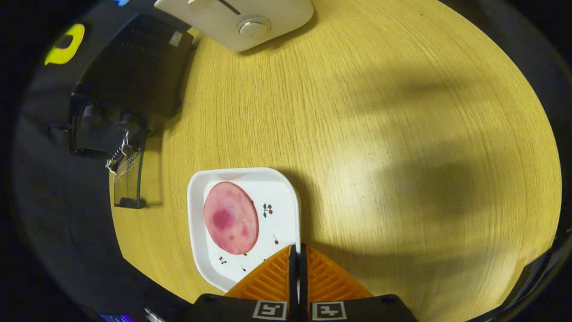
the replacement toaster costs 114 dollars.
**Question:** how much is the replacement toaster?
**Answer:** it costs 114 dollars.

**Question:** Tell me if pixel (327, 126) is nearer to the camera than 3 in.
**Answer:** no

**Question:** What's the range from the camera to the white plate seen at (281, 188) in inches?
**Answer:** 6.1 in

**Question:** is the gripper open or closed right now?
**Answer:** it looks closed, with the two orange fingers meeting in the middle.

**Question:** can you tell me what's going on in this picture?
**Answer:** a gripper with orange fingers is over a round table, next to a white tray holding a pink round item, with a white appliance and a black object near the table's edge.

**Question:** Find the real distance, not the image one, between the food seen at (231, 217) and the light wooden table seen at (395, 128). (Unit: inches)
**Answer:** 6.6 in

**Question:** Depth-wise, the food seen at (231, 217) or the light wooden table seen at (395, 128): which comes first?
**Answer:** the light wooden table

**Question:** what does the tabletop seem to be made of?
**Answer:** it looks like light wood or a wood-grain laminate.

